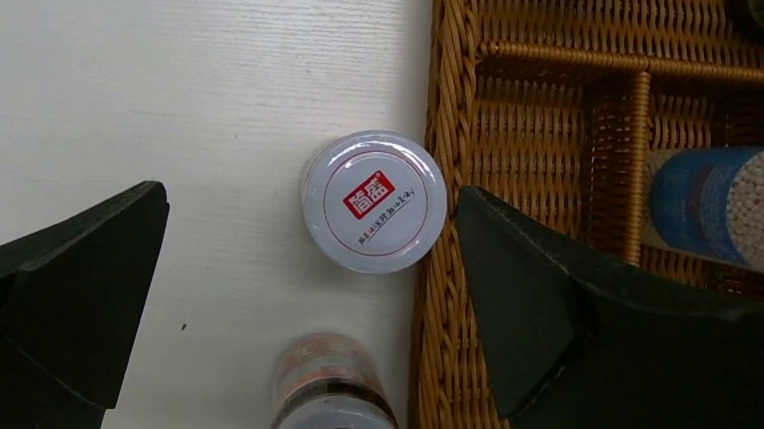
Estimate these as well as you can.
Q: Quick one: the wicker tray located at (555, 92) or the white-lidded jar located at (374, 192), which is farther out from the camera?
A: wicker tray
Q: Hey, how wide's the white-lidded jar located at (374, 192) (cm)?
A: 6.1
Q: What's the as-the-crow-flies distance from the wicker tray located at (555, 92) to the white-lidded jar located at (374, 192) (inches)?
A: 6.5
